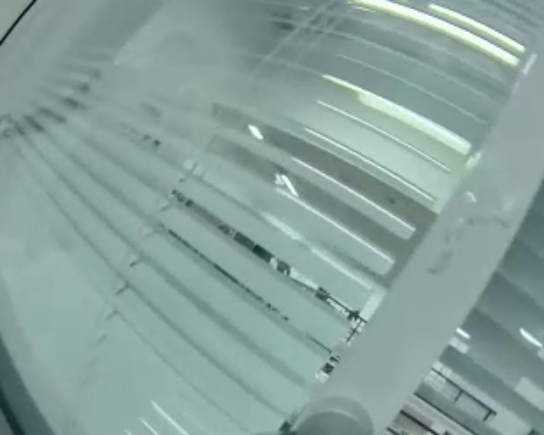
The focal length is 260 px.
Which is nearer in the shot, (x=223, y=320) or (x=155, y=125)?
(x=223, y=320)

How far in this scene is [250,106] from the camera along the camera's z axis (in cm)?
18.7

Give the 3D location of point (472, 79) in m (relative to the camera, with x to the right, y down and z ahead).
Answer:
(0.118, -0.098, 0.140)

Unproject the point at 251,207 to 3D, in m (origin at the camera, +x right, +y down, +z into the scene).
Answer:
(-0.011, -0.006, 0.158)

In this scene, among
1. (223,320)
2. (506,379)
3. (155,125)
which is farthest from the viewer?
(155,125)

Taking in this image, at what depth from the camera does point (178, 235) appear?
0.557 ft

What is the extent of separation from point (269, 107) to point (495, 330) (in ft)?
0.612

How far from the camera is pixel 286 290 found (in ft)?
0.436

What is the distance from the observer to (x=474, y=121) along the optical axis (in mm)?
131

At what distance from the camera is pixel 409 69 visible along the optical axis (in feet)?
0.519

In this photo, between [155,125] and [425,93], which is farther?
[155,125]

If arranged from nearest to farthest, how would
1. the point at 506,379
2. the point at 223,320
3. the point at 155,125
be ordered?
the point at 506,379 → the point at 223,320 → the point at 155,125

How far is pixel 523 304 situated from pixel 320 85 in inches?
6.98

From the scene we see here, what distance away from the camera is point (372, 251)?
124mm

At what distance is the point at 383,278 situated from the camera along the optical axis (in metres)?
0.118

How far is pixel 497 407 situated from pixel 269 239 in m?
0.149

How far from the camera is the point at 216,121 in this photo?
7.57 inches

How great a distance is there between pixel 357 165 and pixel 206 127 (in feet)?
0.355

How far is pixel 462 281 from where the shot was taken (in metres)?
0.088

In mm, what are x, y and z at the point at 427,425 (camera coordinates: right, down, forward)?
(70, 94, 82)

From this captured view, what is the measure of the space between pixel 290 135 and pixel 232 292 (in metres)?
0.098

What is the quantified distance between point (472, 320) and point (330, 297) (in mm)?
72

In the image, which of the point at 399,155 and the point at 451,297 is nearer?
the point at 451,297
